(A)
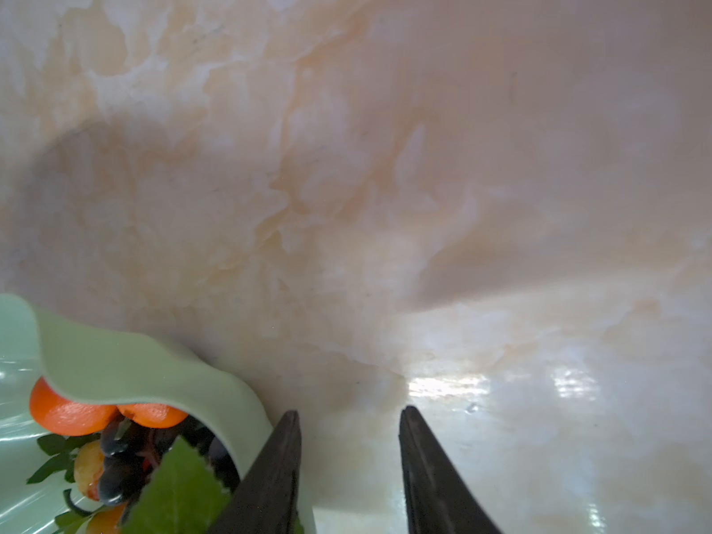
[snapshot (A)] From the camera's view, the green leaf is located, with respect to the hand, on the left.
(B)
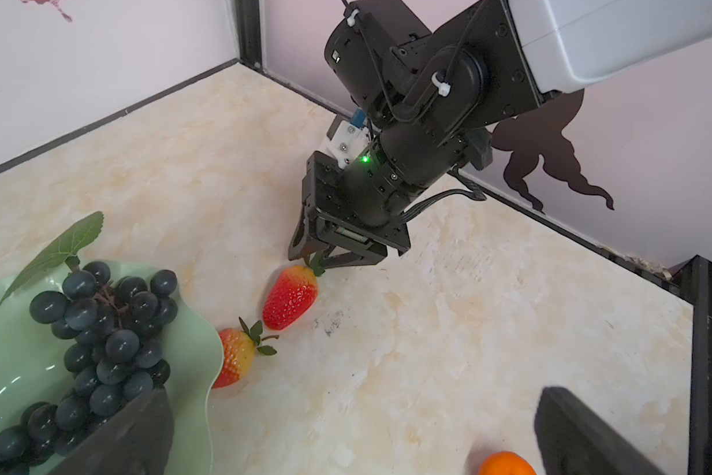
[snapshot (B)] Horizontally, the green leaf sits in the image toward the left.
